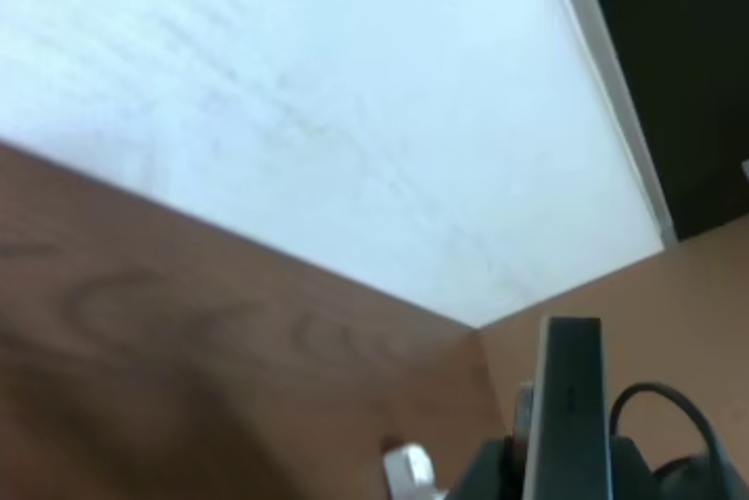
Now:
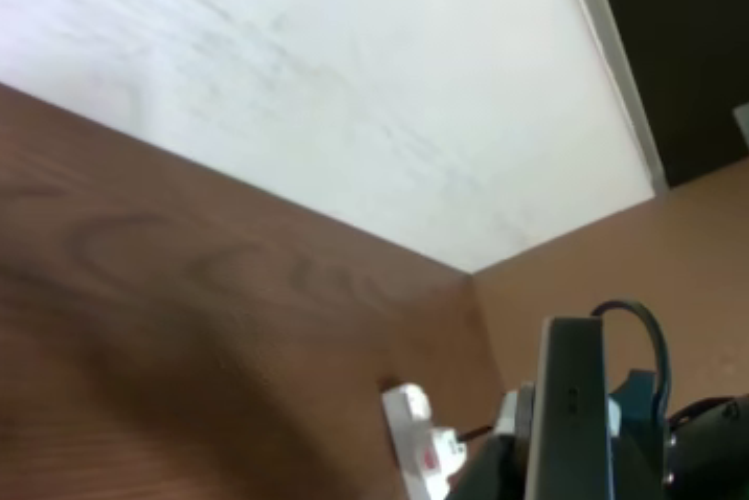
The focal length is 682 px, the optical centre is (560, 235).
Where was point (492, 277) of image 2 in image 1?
[498, 332]
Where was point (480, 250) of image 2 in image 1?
[485, 304]
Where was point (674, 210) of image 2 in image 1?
[684, 263]
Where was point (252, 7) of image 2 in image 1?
[258, 66]
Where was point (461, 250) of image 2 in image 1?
[466, 304]
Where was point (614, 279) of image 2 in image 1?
[623, 336]
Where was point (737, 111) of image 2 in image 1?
[746, 164]
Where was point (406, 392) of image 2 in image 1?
[409, 454]
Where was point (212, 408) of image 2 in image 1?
[205, 476]
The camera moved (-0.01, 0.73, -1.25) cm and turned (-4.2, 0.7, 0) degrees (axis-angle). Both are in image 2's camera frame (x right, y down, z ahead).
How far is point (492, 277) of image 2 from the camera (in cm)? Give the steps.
Same point in image 1: (498, 332)
Lens distortion: small
With the camera's turn undone = (498, 332) rotated by (4.2, -0.7, 0) degrees = (490, 282)
Parallax in y = 282 - 277 = 5 px, too small to triangulate
Depth by eye: about 119.3 cm
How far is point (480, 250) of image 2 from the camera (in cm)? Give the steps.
Same point in image 1: (485, 304)
Lens distortion: small
With the camera's turn undone = (485, 304) rotated by (4.2, -0.7, 0) degrees = (477, 254)
Parallax in y = 254 - 250 = 4 px, too small to triangulate
Depth by eye: about 110.7 cm
